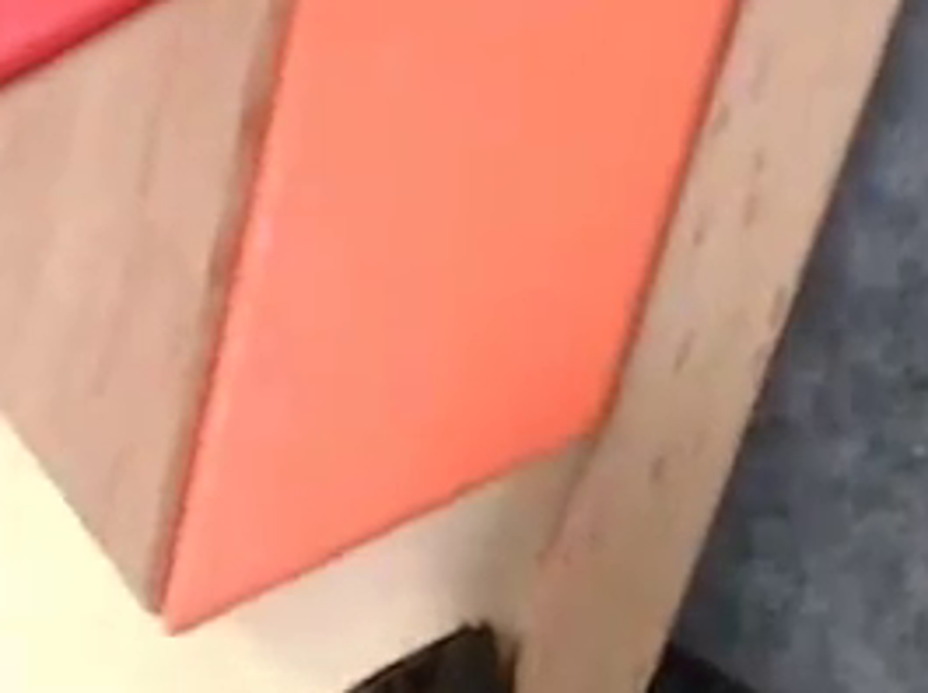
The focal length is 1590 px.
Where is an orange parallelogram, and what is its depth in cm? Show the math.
Pixel: (485, 162)
Endpoints: (280, 68), (673, 196)
Size in pixels = √((673 − 280)² + (196 − 68)²) = 413 px
Real size ≈ 2.5 cm
Depth = focal length × real size ÷ size in pixels = 1590 × 2.5 ÷ 413 = 9.6 cm
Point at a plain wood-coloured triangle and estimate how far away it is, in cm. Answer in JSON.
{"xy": [78, 253], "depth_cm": 9.8}
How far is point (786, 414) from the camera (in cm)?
11.3
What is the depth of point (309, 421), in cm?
10.2
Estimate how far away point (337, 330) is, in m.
0.10
